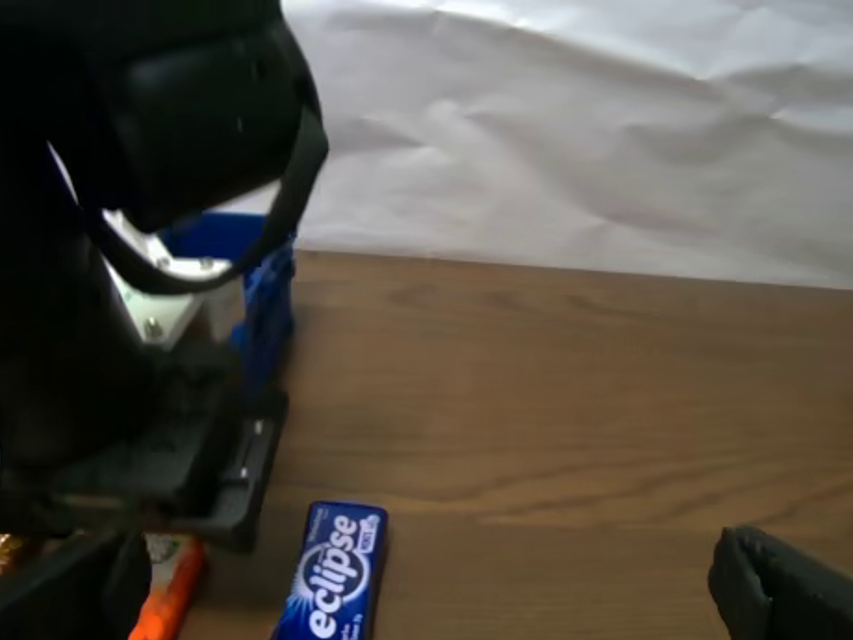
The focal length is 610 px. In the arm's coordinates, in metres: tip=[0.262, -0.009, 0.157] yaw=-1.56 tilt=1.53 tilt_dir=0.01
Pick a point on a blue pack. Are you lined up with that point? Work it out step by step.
Blue pack: at (332, 579)
Where the gripper would land if it went straight down: below the picture
Offset right in the picture ~ -0.035 m
Offset up in the picture ~ 0.096 m
Picture right, in the arm's axes = (cos(yaw), sin(yaw)) = (cos(-1.56), sin(-1.56)) = (0.011, -1.000)
Picture up, in the arm's axes = (-sin(yaw), cos(yaw)) = (1.000, 0.011)
Move = offset right * picture right + offset up * picture up = -0.035 * (0.011, -1.000) + 0.096 * (1.000, 0.011) = (0.096, 0.036) m
Target = tip + move = (0.262, -0.009) + (0.096, 0.036) = (0.358, 0.027) m
Distance to move = sqrt(0.096**2 + 0.036**2) = 0.103 m
Lined up (within 0.02 m)? 0.103 >= 0.02, so no
